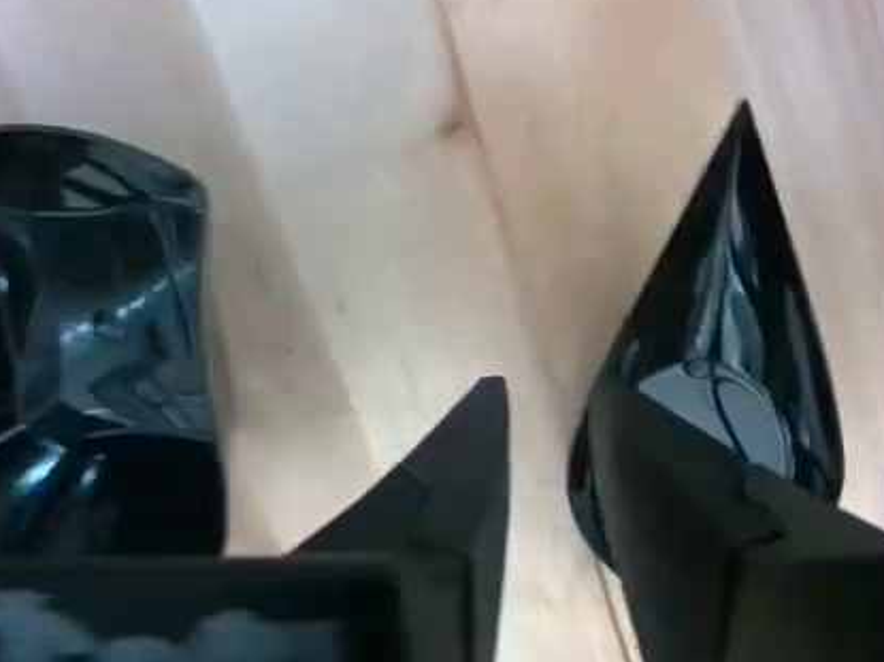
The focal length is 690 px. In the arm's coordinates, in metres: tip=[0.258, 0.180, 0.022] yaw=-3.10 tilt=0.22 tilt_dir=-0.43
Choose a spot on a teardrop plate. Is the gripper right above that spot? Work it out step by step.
Teardrop plate: at (727, 343)
Where the gripper would land: (582, 349)
Error right in the picture ~ 0.027 m
Error up in the picture ~ 0.005 m
Picture right, in the arm's axes = (cos(yaw), sin(yaw)) = (cos(-3.10), sin(-3.10)) = (-0.999, -0.042)
Picture up, in the arm's axes = (-sin(yaw), cos(yaw)) = (0.042, -0.999)
Move = error right * picture right + error up * picture up = 0.027 * (-0.999, -0.042) + 0.005 * (0.042, -0.999) = (-0.027, -0.006) m
Target = tip + move = (0.258, 0.180) + (-0.027, -0.006) = (0.231, 0.174) m
Distance to move = sqrt((-0.027)**2 + (-0.006)**2) = 0.028 m
Lined up (within 0.02 m)? 0.028 >= 0.02, so no
